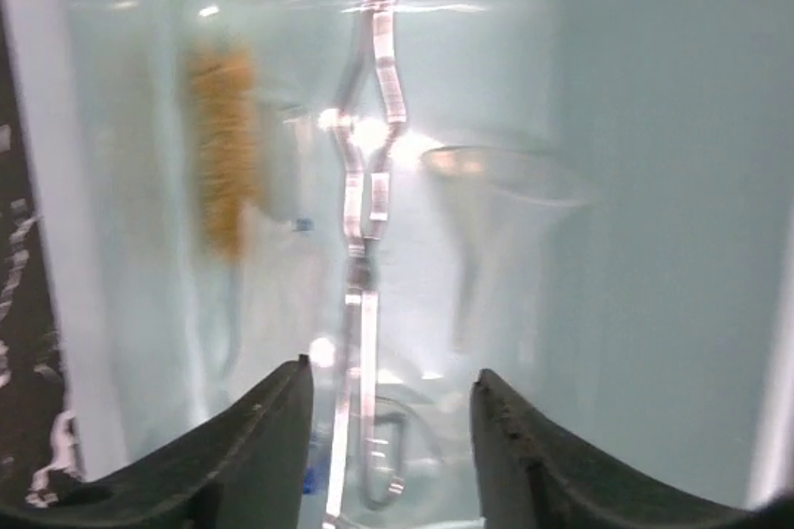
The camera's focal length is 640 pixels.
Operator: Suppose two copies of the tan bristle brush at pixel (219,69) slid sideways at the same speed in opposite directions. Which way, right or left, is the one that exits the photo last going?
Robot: Right
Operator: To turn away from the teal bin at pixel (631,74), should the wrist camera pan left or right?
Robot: Left
